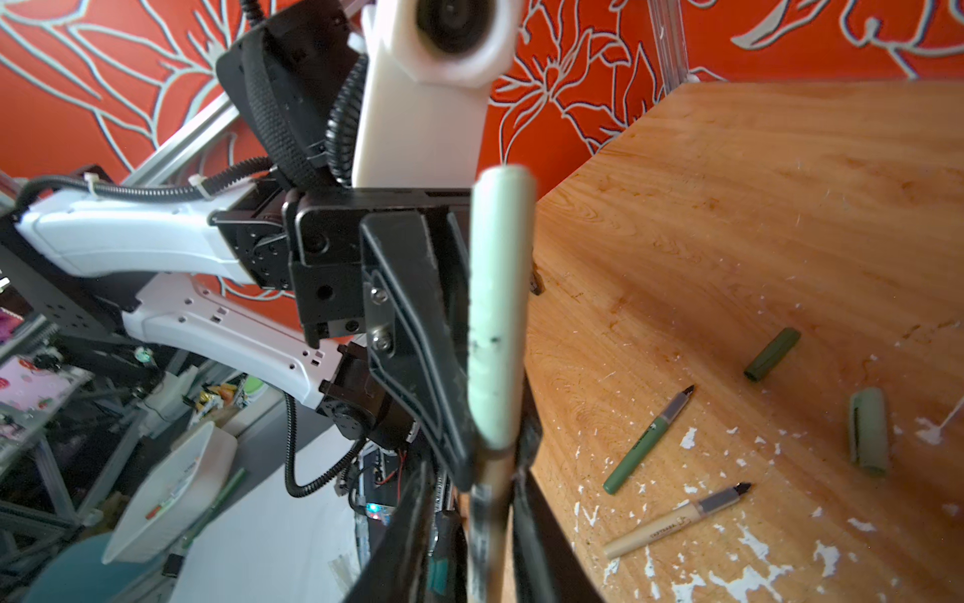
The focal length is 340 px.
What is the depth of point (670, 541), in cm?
26.4
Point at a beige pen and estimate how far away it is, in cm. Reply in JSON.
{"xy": [684, 516], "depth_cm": 26.2}
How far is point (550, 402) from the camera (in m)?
0.394
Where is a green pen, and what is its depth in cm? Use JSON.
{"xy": [657, 428], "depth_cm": 30.9}
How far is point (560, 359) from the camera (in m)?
0.424
